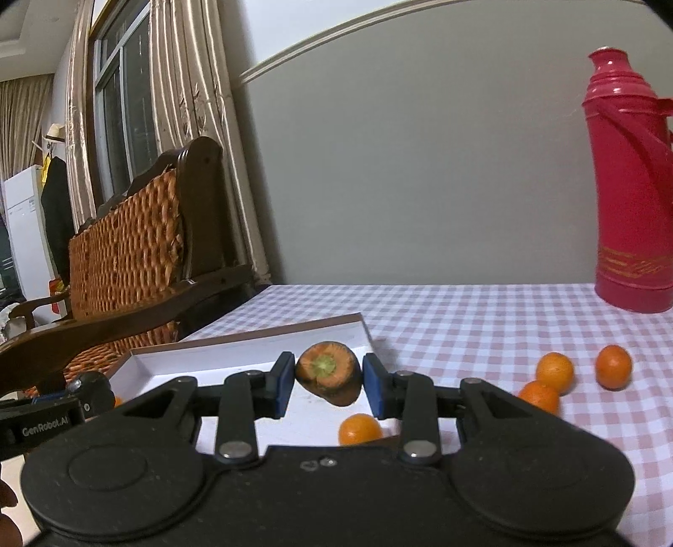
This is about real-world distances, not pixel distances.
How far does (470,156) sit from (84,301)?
5.531ft

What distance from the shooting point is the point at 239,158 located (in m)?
0.698

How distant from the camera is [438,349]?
1.135 ft

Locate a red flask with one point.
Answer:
[630,189]

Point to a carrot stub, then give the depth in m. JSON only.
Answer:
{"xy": [329, 372], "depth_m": 0.132}

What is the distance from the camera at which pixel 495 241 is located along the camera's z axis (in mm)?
494

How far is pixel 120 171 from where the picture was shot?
5.208ft

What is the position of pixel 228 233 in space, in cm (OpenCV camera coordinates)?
(-24.9, -12.9, 74.4)

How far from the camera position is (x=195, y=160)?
2.124ft

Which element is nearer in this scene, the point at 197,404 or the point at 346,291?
the point at 197,404

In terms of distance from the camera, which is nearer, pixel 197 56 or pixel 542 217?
pixel 542 217

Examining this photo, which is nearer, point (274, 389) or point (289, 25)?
point (274, 389)

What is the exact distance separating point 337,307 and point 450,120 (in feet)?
1.275

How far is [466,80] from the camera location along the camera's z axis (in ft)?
1.387

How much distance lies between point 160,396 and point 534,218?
1.835 ft

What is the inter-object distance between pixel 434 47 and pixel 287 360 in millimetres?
591

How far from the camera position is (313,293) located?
2.097 ft

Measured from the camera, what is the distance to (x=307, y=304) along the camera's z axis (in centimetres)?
57.6

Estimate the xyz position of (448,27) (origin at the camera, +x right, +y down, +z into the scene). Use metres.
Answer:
(0.217, -0.469, 0.394)
